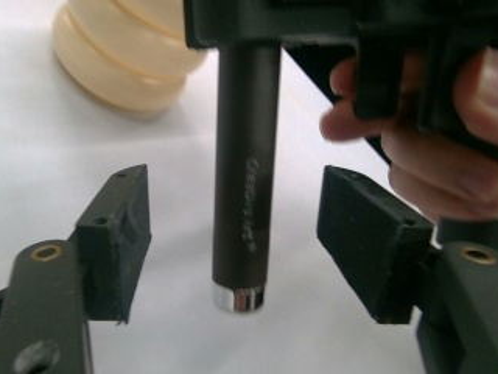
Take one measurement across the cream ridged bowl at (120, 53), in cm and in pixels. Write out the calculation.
Physical span ≈ 9.8 cm
Edges: (58, 56), (204, 56)
Span in the image = 204 - 58 = 146 px
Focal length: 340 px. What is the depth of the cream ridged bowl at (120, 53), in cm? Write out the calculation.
Distance = focal length · physical span / span in the image = 340 · 9.8 / 146 = 22.8 cm
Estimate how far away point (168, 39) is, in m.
0.204
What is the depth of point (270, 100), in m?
0.100
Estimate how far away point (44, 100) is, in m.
0.210
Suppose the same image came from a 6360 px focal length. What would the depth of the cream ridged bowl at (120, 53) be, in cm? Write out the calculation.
Distance = focal length · physical span / span in the image = 6360 · 9.8 / 146 = 426.9 cm
